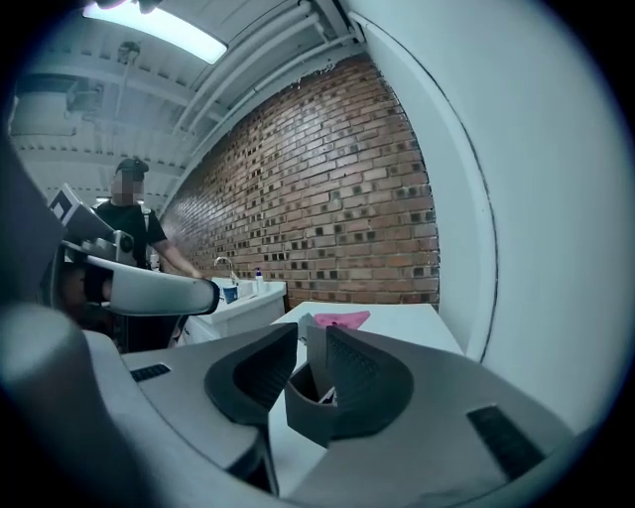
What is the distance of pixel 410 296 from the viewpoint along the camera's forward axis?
0.61 meters

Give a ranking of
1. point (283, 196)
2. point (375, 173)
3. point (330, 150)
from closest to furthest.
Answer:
1. point (375, 173)
2. point (330, 150)
3. point (283, 196)

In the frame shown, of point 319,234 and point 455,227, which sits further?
point 319,234

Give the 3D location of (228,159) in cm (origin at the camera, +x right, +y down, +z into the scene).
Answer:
(-91.2, -95.6, 126.0)

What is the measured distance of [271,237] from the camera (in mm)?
987

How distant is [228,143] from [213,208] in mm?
746

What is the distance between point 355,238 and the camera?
0.73 m

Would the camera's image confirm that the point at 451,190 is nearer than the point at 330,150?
Yes

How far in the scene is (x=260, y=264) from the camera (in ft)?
3.44

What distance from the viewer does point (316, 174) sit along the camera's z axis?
0.82m

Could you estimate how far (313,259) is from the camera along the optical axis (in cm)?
84.5

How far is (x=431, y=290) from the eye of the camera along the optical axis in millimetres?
570

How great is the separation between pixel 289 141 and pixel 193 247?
179.7 centimetres

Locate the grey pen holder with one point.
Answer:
[309,412]

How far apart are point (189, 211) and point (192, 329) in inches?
73.44

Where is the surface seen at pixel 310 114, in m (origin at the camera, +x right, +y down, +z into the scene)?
(-0.053, -0.952, 0.819)

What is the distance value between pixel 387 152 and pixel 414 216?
1.161 ft

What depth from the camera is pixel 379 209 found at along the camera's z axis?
2.198ft
